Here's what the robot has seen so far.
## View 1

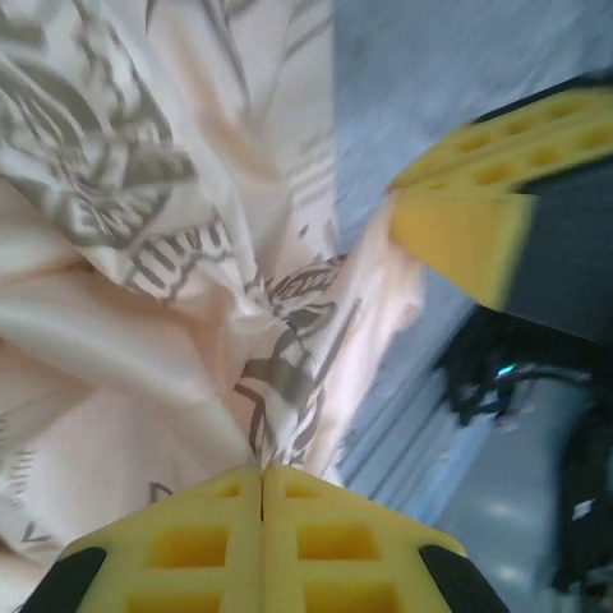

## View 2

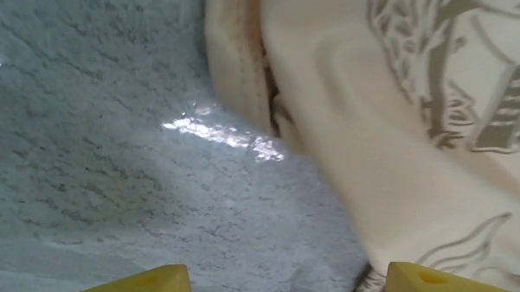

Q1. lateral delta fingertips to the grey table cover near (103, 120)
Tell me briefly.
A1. 4.4 cm left or so.

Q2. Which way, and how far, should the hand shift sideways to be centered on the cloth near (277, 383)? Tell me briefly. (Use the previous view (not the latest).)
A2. 0.4 cm right, more or less.

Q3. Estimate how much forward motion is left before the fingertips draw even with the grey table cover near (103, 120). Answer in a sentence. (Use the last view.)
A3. The grey table cover near (103, 120) is 0.7 cm ahead.

